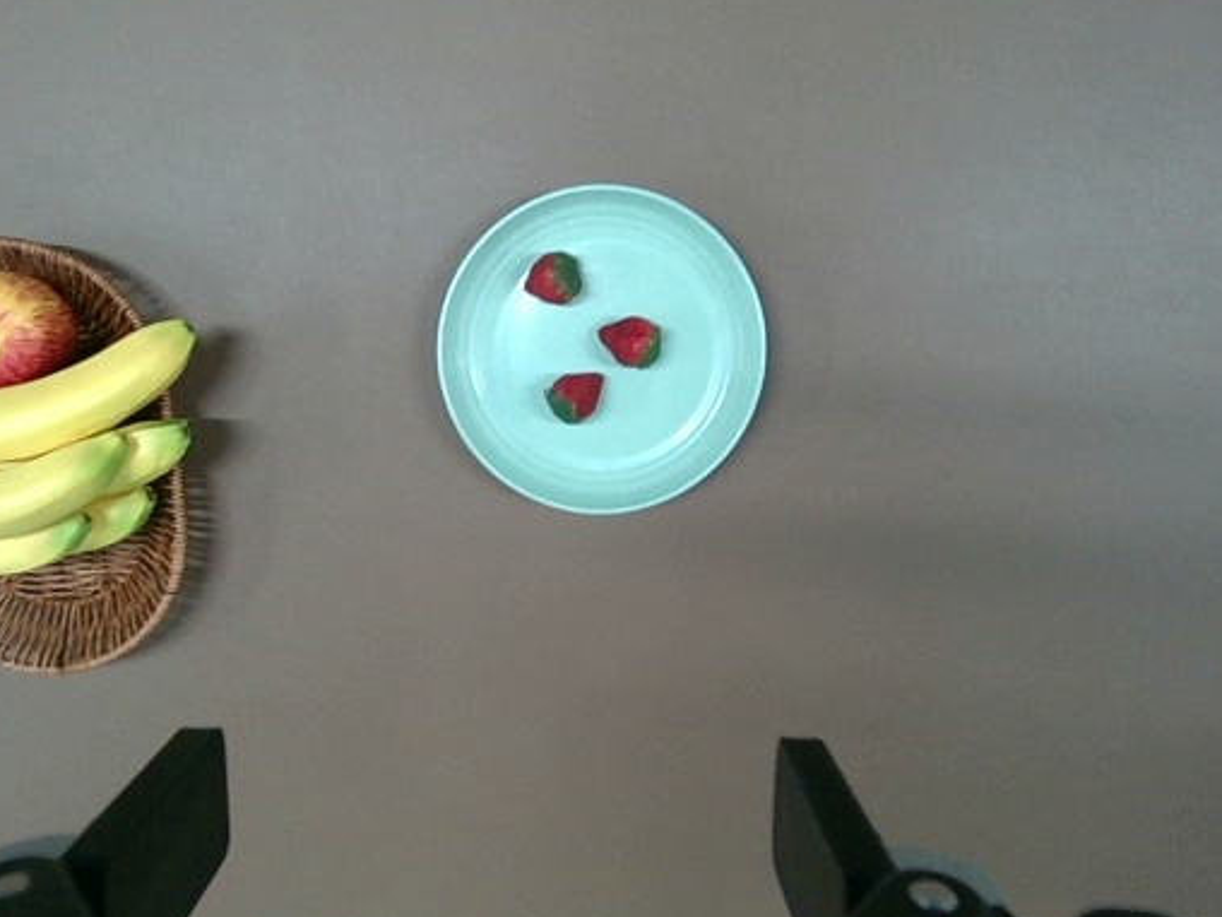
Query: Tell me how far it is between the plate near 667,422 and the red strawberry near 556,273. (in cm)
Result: about 12 cm
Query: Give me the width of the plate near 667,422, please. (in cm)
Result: about 20 cm
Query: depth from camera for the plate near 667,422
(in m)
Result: about 0.58 m
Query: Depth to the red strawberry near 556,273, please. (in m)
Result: about 0.55 m
